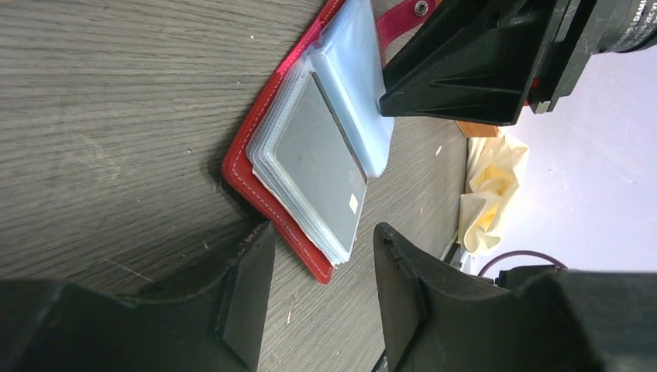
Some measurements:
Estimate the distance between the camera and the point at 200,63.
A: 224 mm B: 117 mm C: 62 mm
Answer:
B
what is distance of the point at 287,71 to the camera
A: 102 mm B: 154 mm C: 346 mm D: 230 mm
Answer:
B
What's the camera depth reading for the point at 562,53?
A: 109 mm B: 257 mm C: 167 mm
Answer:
C
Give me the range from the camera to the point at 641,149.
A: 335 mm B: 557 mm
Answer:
B
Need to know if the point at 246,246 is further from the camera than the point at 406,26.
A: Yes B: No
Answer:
B
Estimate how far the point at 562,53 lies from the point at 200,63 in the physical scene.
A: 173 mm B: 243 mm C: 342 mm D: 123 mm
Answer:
A
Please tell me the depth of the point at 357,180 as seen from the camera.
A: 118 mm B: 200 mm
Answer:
B
